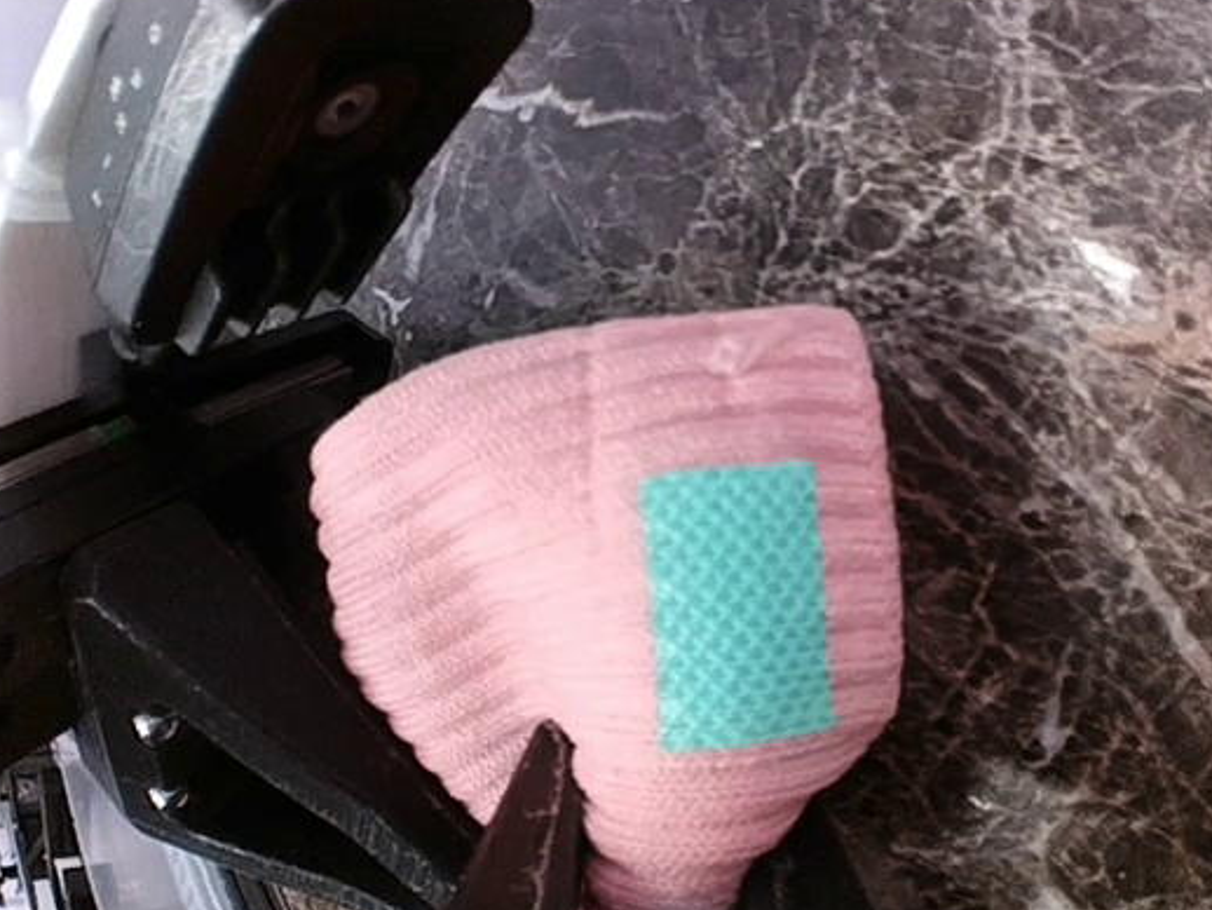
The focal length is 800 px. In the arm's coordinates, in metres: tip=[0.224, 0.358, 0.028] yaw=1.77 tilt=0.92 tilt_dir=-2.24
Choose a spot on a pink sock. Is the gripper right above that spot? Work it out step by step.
Pink sock: at (608, 571)
Going straight down, the gripper lands at: (663, 741)
Gap right in the image ≈ 0.007 m (measured in the arm's xy plane; from this camera angle, the point appears left of the landing spot)
Gap up in the image ≈ 0.019 m
Image right, in the arm's axes = (cos(yaw), sin(yaw)) = (cos(1.77), sin(1.77)) = (-0.198, 0.980)
Image up, in the arm's axes = (-sin(yaw), cos(yaw)) = (-0.980, -0.198)
Move = gap right × image right + gap up × image up = 0.007 × (-0.198, 0.980) + 0.019 × (-0.980, -0.198) = (-0.020, 0.003) m
Target = tip + move = (0.224, 0.358) + (-0.020, 0.003) = (0.204, 0.361) m
Distance to move = √((-0.020)² + 0.003²) = 0.02022 m
Lined up (within 0.02 m)? 0.02022 ≥ 0.02, so no
